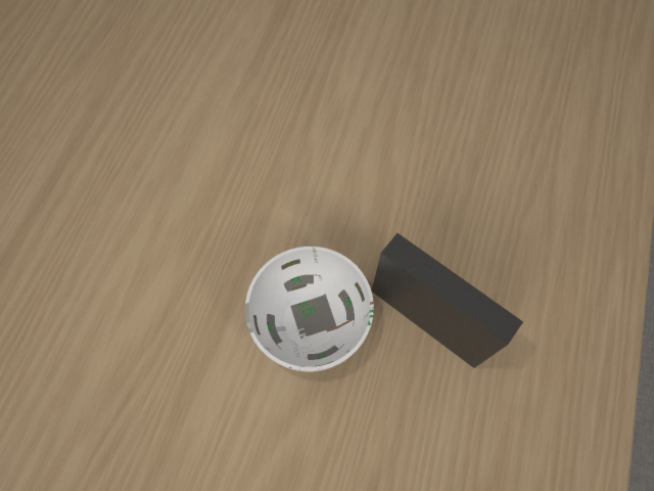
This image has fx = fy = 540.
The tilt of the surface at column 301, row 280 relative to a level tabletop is 47 deg.
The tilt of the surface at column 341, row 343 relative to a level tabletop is 49 deg.
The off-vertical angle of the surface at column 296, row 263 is 23 deg.
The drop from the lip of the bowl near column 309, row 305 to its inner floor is 4.4 cm.
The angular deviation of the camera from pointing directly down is 23 deg.
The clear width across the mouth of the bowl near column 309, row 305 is 9.7 cm.
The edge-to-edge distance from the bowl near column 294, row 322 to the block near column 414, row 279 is 0.9 cm.
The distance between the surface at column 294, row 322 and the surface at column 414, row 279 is 12.5 cm.
